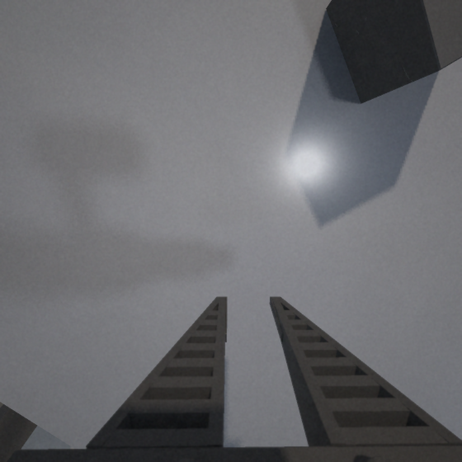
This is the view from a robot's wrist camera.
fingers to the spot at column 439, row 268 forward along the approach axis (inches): 2.9
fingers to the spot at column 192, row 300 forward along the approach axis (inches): 2.7
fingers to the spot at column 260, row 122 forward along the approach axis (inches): 2.7
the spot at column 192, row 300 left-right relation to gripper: left
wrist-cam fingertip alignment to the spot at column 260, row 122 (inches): 0.5 to the right, 3.5 up
